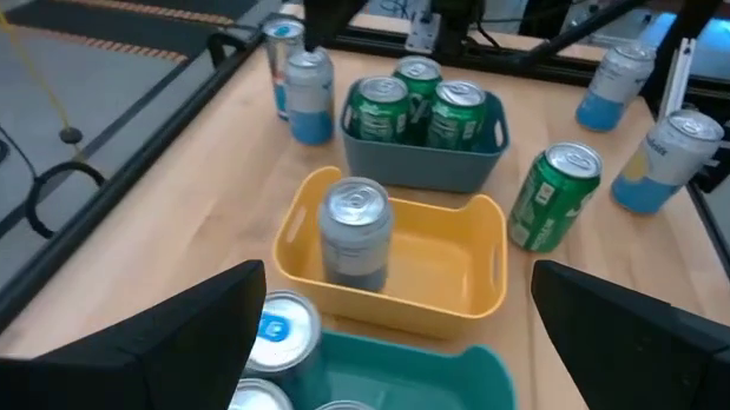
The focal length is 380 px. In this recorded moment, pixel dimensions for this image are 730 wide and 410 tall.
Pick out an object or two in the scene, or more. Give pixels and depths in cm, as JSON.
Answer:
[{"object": "dark-green tray", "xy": [434, 384], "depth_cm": 33.2}]

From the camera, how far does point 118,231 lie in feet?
1.460

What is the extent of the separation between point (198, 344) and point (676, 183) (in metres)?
0.546

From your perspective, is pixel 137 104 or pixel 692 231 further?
pixel 137 104

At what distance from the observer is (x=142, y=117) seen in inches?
83.62

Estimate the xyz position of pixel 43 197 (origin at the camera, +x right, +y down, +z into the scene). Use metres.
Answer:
(-1.374, -0.032, 1.642)

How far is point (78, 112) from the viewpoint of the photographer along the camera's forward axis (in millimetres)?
2150

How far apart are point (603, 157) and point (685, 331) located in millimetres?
594

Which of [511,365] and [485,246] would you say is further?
[485,246]

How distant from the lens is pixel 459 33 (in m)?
0.690

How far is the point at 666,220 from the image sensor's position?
480mm

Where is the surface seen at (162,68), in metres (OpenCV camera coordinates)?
(-1.316, -0.884, 2.502)

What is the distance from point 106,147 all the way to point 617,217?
2211 millimetres

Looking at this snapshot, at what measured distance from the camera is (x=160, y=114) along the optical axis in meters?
2.143

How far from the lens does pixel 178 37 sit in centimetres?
282.8

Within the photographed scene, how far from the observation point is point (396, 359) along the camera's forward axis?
1.062ft

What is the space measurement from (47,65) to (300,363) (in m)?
3.183

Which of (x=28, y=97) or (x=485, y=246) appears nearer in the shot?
(x=485, y=246)
